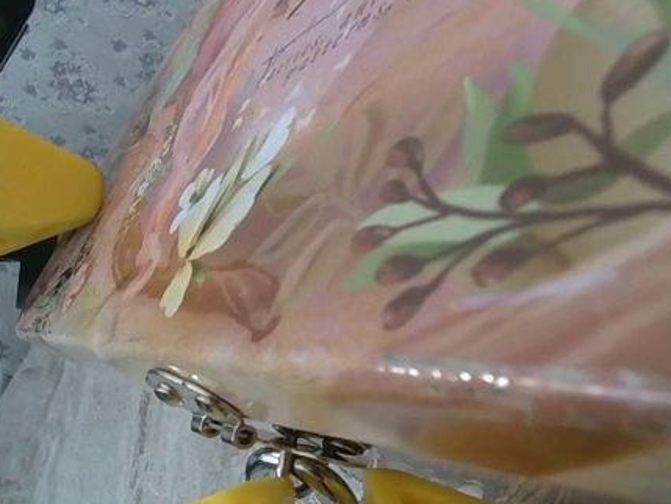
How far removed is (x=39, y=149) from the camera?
0.505ft

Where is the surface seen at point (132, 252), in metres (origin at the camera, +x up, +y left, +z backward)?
(0.000, 0.039, -0.116)

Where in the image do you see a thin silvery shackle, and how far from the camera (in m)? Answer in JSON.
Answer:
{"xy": [337, 487], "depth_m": 0.098}

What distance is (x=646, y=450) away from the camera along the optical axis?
3.8 cm

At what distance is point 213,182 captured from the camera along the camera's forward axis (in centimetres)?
9.9

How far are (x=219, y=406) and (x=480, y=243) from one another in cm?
5.4

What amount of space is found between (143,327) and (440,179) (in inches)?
2.16

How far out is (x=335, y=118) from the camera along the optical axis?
74 mm

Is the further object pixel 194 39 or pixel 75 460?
pixel 75 460

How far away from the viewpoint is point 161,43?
0.638m

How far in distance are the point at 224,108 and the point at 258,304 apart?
59 millimetres

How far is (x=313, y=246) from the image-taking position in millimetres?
64

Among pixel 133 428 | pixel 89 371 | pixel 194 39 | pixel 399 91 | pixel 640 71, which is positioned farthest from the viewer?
pixel 89 371

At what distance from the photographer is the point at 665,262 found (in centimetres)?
3.6

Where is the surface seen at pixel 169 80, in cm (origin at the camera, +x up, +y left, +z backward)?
(4.8, 4.7, -17.2)

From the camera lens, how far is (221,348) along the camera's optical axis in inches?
2.73

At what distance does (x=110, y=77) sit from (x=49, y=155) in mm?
521

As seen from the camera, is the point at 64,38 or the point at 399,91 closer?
the point at 399,91
